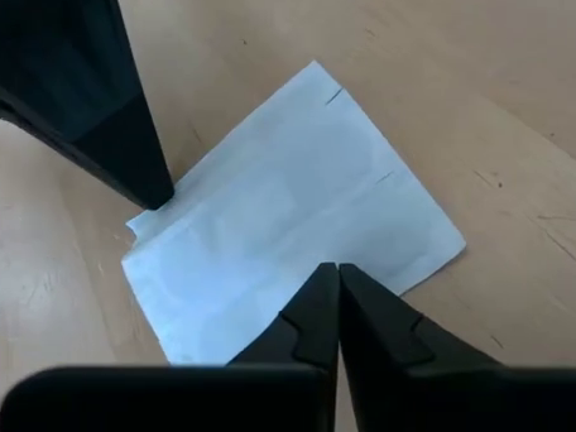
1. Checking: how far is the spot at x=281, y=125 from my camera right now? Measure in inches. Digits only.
5.4
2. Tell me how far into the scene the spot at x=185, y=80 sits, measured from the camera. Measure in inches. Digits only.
6.6
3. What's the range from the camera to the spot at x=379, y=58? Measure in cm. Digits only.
12.7
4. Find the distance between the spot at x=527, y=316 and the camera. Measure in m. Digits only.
0.088
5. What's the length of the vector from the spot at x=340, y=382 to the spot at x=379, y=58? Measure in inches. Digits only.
3.8
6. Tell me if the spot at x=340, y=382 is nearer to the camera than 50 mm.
No.
